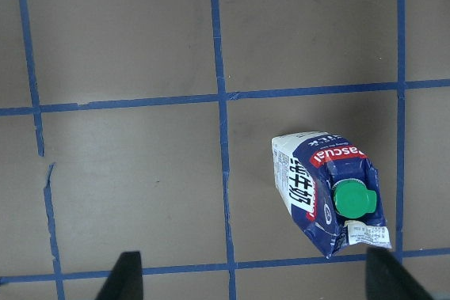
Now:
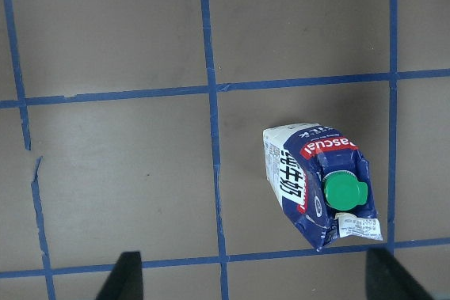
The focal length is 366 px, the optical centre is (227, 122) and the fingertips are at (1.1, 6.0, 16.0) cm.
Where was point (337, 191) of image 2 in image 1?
[346, 199]
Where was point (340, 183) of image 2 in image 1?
[349, 191]
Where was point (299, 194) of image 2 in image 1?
[309, 202]
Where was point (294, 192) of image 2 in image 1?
[303, 200]
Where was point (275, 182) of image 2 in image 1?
[284, 190]
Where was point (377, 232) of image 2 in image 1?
[386, 240]
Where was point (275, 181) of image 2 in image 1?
[284, 189]
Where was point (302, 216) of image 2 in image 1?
[311, 223]
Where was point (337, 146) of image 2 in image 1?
[346, 154]
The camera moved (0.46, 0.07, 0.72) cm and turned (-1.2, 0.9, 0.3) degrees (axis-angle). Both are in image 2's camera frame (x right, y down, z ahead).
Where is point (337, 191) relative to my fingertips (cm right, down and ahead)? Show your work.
In image 1: (346, 199)
Lens distortion: small
With the camera's turn undone = (346, 199) rotated by (1.2, -0.9, -0.3) degrees = (340, 190)
Shift in x = 340 - 337 = 3 px, too small to triangulate
Estimated depth ≈ 30.3 cm
Right of the camera = (x - centre x) × depth / focal length = (337 - 227) × 30.3 / 366 = 9.1 cm
Down from the camera = (y - centre y) × depth / focal length = (191 - 122) × 30.3 / 366 = 5.7 cm
From the fingertips = (right, down, depth) - fingertips = (9.1, 5.7, 30.3) - (1.1, 6.0, 16.0) = (8.0, -0.3, 14.3) cm
If I closed now, would that point be between the fingertips? no
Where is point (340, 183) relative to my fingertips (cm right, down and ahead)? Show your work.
In image 1: (349, 191)
Lens distortion: small
With the camera's turn undone = (349, 191) rotated by (1.2, -0.9, -0.3) degrees = (343, 182)
Shift in x = 343 - 340 = 3 px, too small to triangulate
Estimated depth ≈ 30.3 cm
Right of the camera = (x - centre x) × depth / focal length = (340 - 227) × 30.3 / 366 = 9.4 cm
Down from the camera = (y - centre y) × depth / focal length = (183 - 122) × 30.3 / 366 = 5.0 cm
From the fingertips = (right, down, depth) - fingertips = (9.4, 5.0, 30.3) - (1.1, 6.0, 16.0) = (8.3, -1.0, 14.3) cm
If I closed now, would that point be between the fingertips? no
